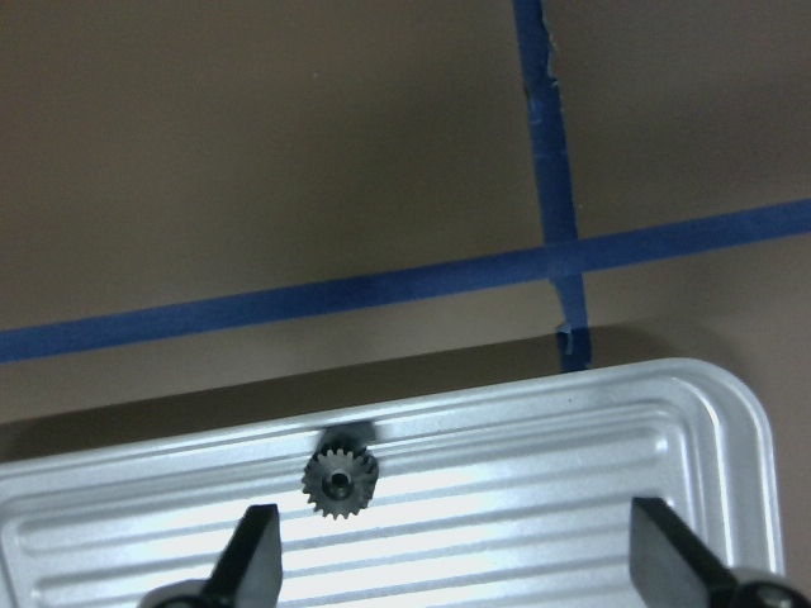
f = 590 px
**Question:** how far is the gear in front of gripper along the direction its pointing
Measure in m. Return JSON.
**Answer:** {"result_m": 0.015}

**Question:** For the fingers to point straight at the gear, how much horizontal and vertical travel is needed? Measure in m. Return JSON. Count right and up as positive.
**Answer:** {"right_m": -0.032, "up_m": 0.003}

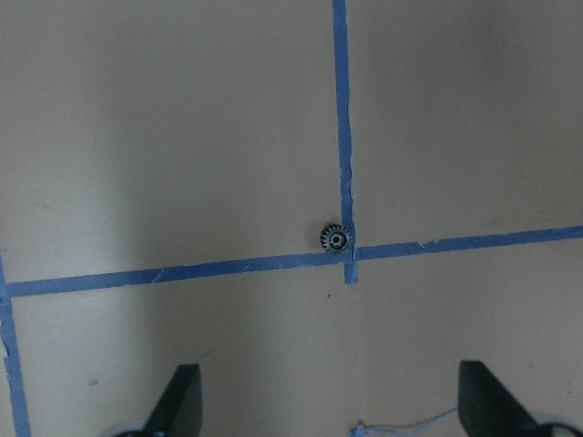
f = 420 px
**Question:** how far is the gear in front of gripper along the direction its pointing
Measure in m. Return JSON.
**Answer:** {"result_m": 0.155}

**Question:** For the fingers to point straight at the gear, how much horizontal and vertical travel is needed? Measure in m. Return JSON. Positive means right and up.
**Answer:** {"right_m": 0.016, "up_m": 0.028}

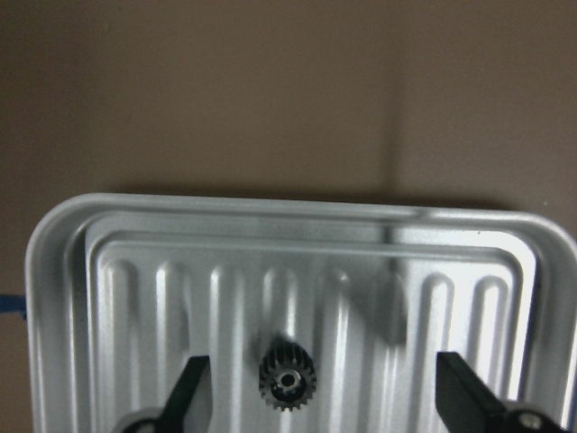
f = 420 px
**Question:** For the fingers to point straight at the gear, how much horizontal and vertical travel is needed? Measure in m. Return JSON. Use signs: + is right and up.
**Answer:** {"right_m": -0.013, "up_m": -0.003}

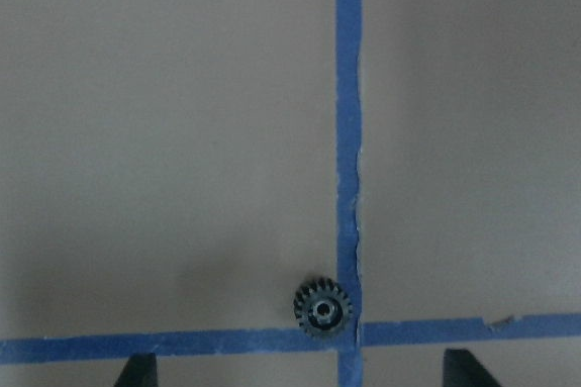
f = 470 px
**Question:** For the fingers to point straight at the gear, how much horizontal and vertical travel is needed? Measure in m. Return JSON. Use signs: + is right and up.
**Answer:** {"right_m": 0.011, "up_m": 0.011}

